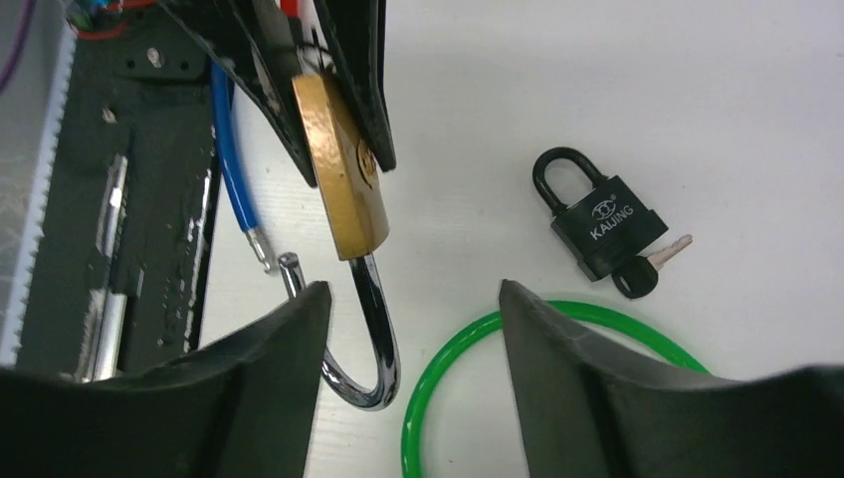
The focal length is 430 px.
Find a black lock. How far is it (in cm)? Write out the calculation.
Position in the image: (607, 226)
Edges: (548, 151), (631, 257)
Size in the image = √((631 - 548)² + (257 - 151)²) = 135 px
Actual size ≈ 8.8 cm
Distance from the camera = focal length · actual size / size in the image = 430 · 8.8 / 135 = 28.0 cm
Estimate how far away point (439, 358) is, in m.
0.275
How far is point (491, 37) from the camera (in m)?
0.318
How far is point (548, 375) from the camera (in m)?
0.089
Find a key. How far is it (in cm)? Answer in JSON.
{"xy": [637, 274], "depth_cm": 28.1}
